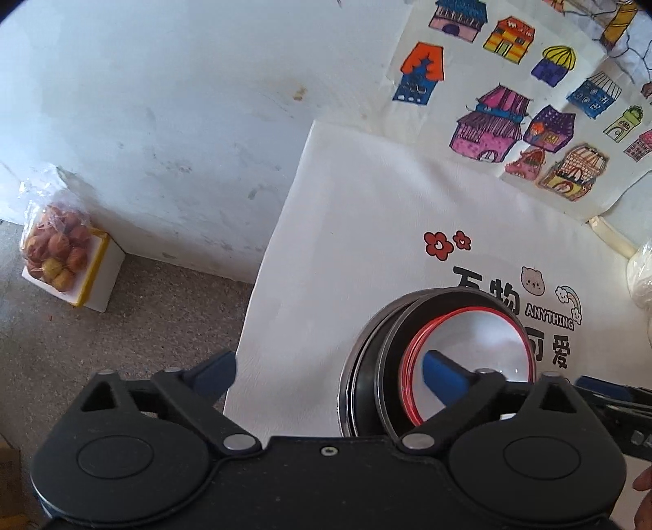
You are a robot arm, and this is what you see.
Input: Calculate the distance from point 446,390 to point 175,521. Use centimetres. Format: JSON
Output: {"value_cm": 11.1}
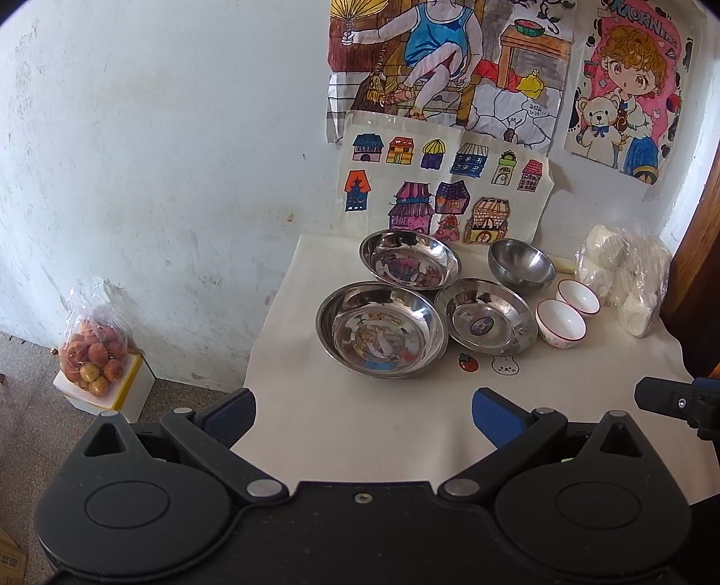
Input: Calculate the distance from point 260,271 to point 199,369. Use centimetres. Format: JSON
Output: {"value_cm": 49.8}
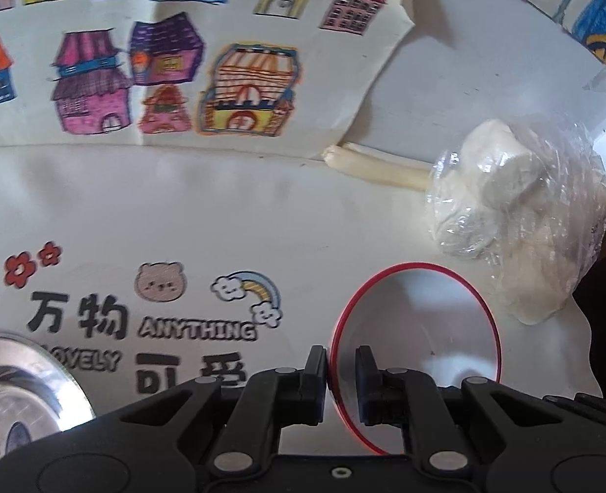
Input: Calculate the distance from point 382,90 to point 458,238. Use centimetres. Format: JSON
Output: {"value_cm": 15.9}
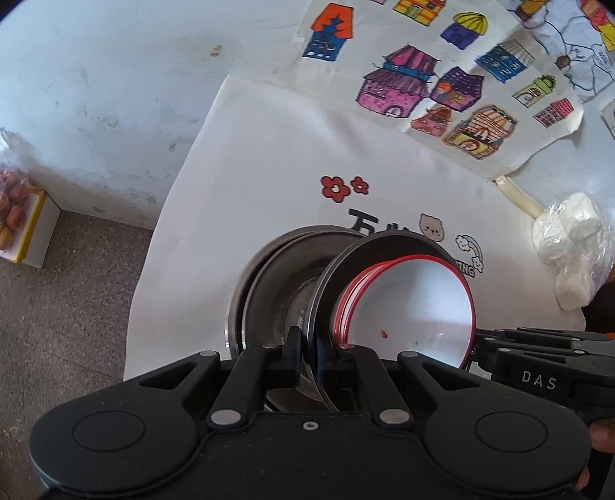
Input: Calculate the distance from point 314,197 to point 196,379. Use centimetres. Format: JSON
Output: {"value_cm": 22.7}
